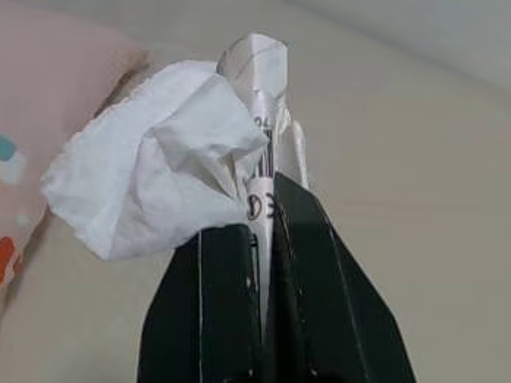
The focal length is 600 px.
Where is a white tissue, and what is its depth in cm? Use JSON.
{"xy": [157, 172], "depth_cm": 9.3}
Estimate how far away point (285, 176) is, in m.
0.09
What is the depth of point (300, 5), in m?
0.91
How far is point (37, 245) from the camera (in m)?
0.52
